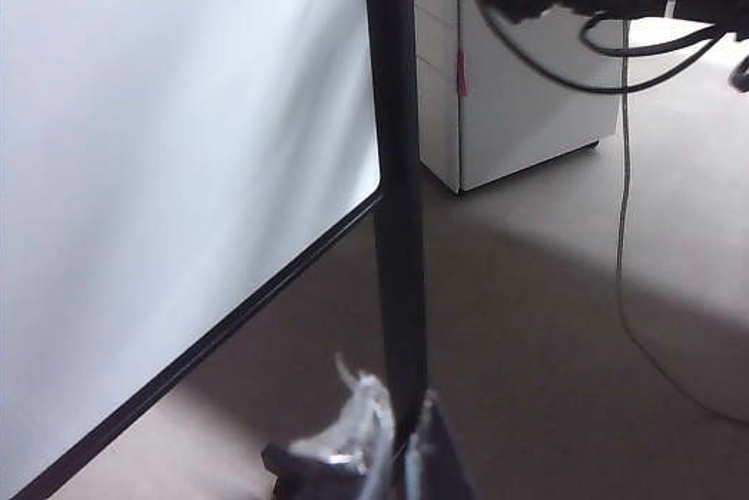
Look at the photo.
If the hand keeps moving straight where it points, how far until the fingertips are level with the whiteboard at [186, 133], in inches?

9.4 in.

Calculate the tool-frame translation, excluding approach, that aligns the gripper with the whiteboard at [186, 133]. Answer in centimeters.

13.8 cm to the left, then 7.5 cm down.

